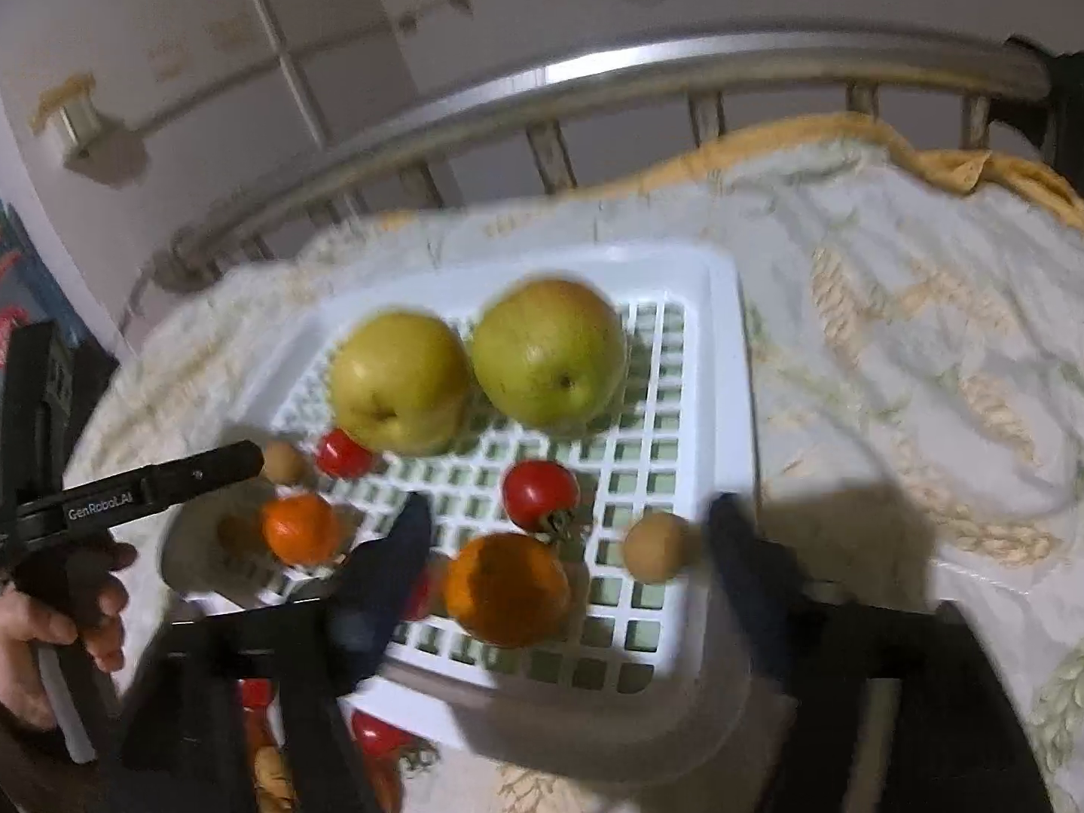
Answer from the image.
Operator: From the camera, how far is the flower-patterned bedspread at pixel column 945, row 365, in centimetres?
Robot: Looks like 17.0 cm.
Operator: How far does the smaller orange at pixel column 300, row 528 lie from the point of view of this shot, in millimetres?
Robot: Roughly 173 mm.
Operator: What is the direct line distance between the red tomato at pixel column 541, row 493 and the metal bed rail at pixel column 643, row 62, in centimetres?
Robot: Roughly 32.3 cm.
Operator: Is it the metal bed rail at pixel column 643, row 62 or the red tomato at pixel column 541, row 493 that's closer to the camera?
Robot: That's the red tomato.
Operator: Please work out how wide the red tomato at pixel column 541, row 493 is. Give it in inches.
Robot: I'd put it at 1.1 in.
